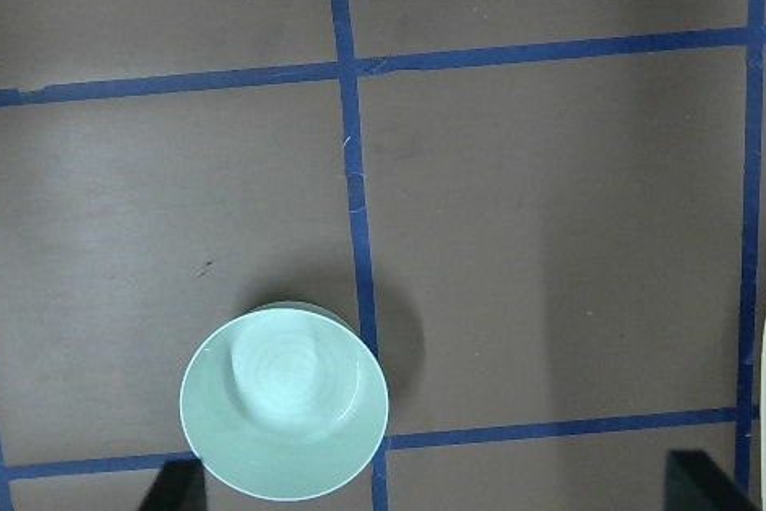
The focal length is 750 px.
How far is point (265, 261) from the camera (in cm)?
45.7
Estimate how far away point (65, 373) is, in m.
0.47
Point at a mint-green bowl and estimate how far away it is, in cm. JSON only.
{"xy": [283, 390], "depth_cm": 47.3}
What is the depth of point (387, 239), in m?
0.46
